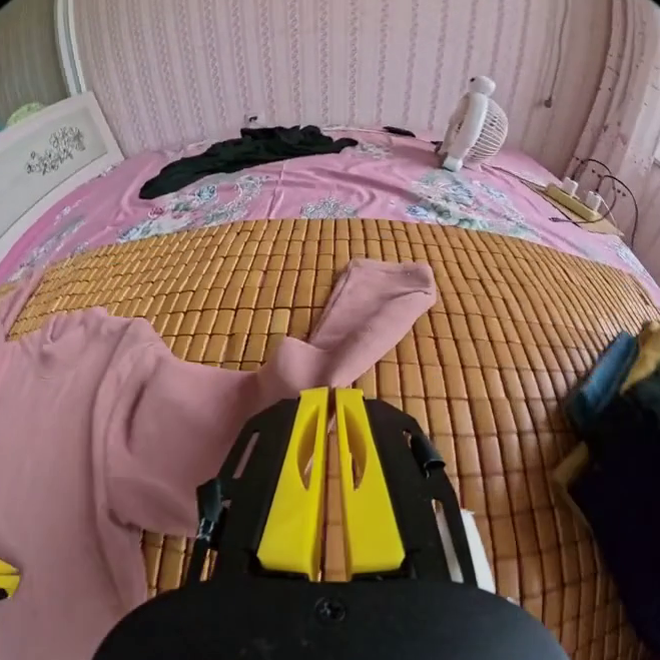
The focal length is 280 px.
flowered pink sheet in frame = yes
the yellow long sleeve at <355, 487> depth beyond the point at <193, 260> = no yellow long sleeve visible
